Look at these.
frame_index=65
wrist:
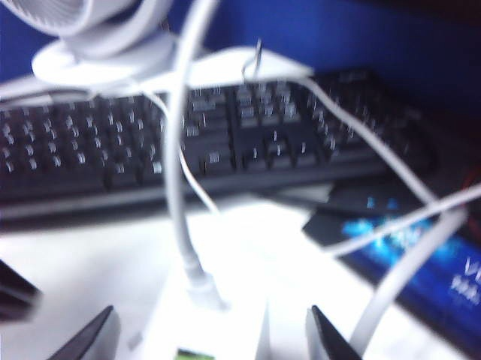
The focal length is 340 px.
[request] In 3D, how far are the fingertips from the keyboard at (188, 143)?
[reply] 19.9 cm
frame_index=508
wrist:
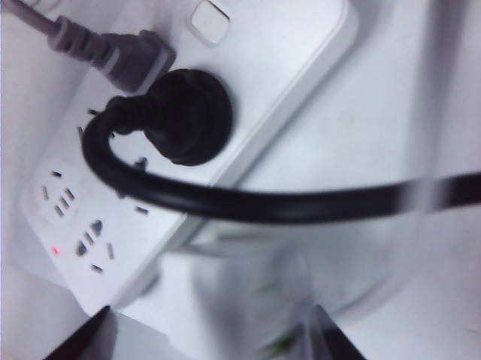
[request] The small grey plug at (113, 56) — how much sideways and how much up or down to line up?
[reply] left: 4.3 cm, up: 5.3 cm
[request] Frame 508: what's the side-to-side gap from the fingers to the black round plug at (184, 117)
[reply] left: 1.5 cm
